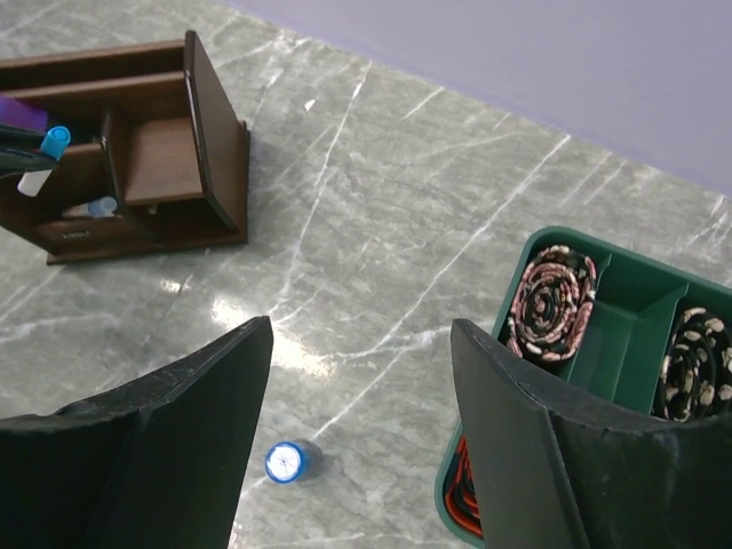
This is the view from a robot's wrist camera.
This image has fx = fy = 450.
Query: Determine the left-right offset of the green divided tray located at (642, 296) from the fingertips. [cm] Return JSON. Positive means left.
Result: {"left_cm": -23.2}
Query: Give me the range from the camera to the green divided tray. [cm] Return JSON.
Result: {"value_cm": 38.0}
